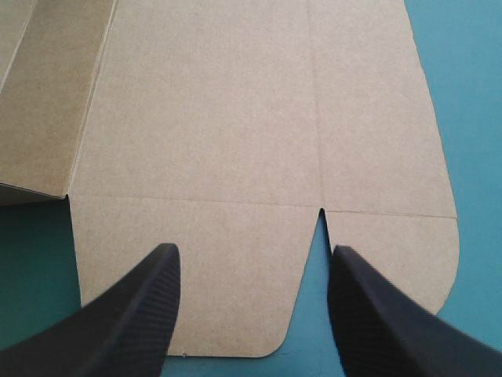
<question>Before approaching the box at (219, 117), how far must I move horizontally and vertically to be lined up? [cm]</question>
<answer>Correction is 2.8cm to the left and 0.1cm up.</answer>
<question>How much more must the gripper move forward for its fingers to be level with the box at (219, 117)? [cm]</question>
<answer>Approx. 21.2cm.</answer>
